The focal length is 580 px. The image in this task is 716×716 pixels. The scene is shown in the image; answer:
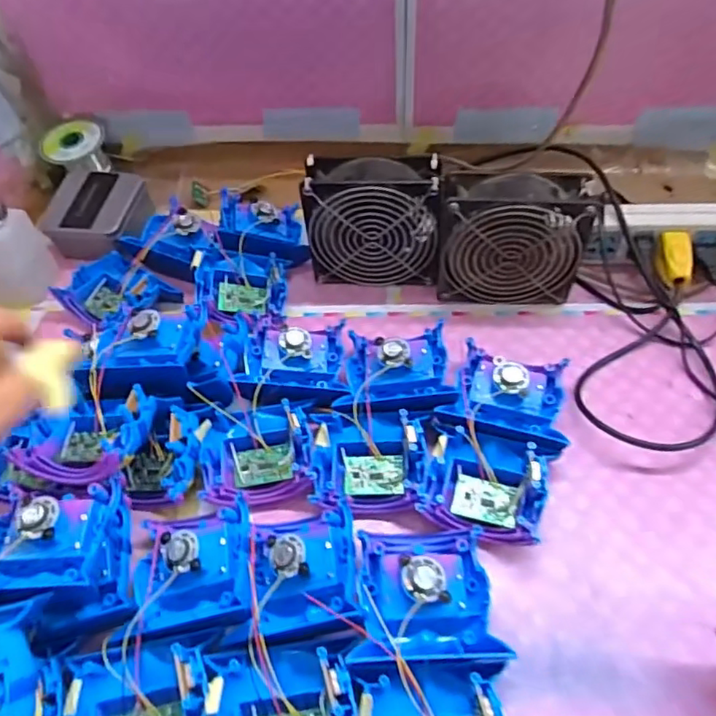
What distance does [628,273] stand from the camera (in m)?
0.550

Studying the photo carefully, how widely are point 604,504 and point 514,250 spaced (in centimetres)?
21.4

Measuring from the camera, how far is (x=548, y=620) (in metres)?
0.377

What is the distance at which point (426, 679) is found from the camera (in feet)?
1.142

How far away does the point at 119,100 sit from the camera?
2.153 ft

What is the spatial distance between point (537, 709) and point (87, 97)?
71.9 cm

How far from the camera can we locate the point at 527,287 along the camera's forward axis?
1.725 ft

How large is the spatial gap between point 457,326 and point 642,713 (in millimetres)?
319

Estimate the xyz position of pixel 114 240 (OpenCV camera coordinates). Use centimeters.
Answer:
(-24.1, -11.6, 57.3)

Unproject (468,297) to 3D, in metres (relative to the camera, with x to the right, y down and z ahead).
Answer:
(0.103, -0.057, 0.539)

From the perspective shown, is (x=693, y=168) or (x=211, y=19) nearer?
(x=211, y=19)

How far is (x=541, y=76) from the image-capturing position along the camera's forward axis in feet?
1.953

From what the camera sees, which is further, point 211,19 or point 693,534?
point 211,19

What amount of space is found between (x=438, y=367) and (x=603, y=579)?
0.628 feet

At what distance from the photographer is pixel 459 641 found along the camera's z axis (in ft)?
1.168

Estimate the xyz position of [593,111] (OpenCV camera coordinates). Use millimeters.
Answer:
(265, -278, 652)

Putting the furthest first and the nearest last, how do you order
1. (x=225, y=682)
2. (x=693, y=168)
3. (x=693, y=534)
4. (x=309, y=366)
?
(x=693, y=168) → (x=309, y=366) → (x=693, y=534) → (x=225, y=682)

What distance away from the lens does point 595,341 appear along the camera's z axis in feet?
1.702

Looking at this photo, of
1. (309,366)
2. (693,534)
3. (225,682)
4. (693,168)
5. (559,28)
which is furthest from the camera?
(693,168)

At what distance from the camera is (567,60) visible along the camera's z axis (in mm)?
568

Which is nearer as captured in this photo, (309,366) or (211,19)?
(309,366)

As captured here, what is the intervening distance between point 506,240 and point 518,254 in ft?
0.061

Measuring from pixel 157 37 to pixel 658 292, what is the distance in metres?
0.550
